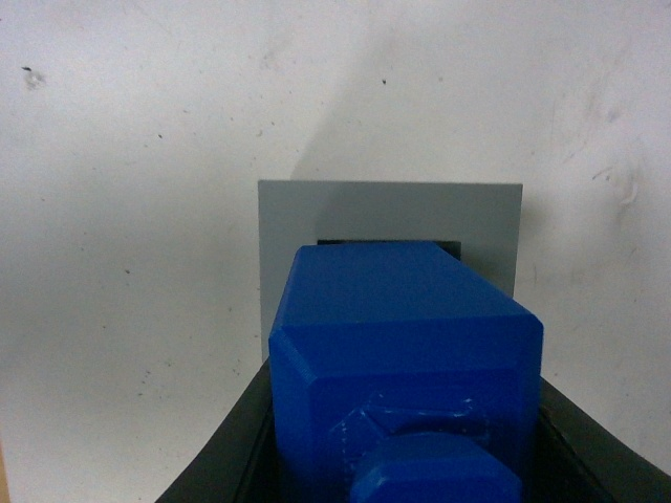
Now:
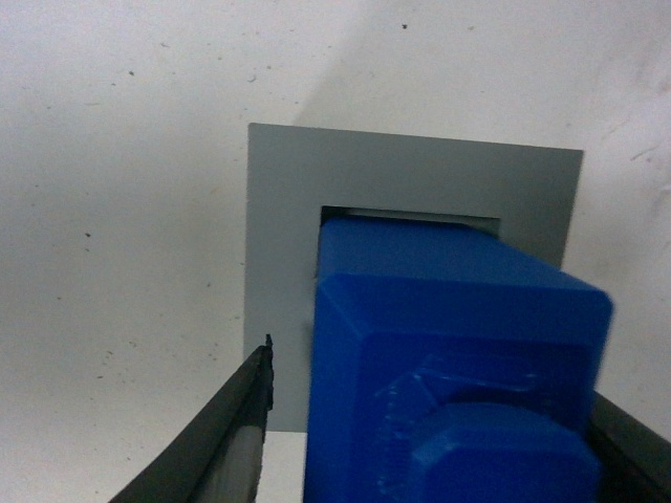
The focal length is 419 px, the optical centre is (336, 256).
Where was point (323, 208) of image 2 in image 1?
[318, 242]
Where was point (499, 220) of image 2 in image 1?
[459, 243]
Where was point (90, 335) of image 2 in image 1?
[131, 358]
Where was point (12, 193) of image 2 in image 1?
[65, 240]
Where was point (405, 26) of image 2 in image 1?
[384, 82]
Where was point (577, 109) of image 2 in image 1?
[539, 139]
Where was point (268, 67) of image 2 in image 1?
[272, 123]
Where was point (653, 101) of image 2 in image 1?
[605, 128]
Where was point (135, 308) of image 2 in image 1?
[169, 332]
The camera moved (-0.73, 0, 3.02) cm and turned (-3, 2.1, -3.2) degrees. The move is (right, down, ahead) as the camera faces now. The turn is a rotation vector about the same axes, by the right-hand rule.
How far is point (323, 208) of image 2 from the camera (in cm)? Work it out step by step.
In image 1: (318, 242)
Lens distortion: small
Without the rotation = (318, 242) rotated by (3, -2.1, 3.2) degrees = (304, 219)
Shift in x = 304 − 323 = -19 px
Pixels from centre = 304 − 336 = -32 px
Depth = (focal length × move right − pixels from centre × move ahead) ÷ shift = (419 × (-0.73) − (-32) × 3.02) ÷ (-19) = (-305.87 − (-96.64)) ÷ (-19) = -209.23 ÷ (-19) = 11.0 cm
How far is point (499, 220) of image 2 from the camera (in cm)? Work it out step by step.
In image 1: (459, 243)
Lens distortion: small
Without the rotation = (459, 243) rotated by (3, -2.1, 3.2) degrees = (444, 228)
Shift in x = 444 − 499 = -55 px
Pixels from centre = 444 − 336 = 108 px
Depth = (focal length × move right − pixels from centre × move ahead) ÷ shift = (419 × (-0.73) − 108 × 3.02) ÷ (-55) = (-305.87 − 326.16) ÷ (-55) = -632.03 ÷ (-55) = 11.5 cm
